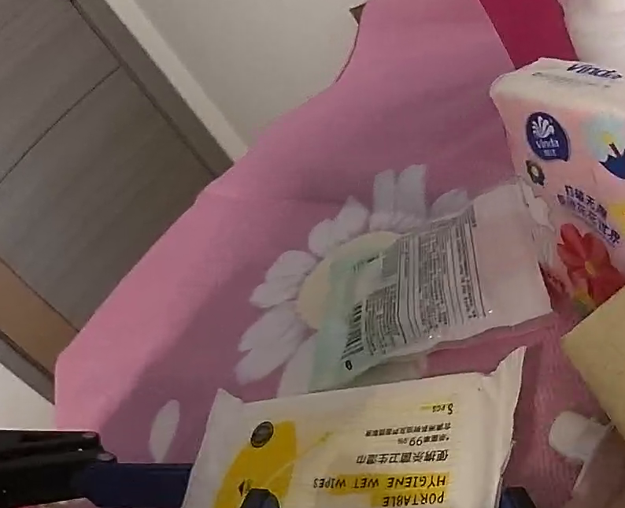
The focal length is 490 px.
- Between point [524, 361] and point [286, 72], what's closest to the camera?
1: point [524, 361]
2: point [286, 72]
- 1: point [524, 361]
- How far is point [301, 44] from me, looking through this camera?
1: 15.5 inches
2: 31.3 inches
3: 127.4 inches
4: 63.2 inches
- 2: 31.3 inches
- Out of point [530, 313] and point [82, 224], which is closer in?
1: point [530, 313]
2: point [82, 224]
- 1: point [530, 313]
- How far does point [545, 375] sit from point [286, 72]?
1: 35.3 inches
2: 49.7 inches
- 1: 35.3 inches
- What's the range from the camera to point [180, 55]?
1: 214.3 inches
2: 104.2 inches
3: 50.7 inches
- 3: 50.7 inches
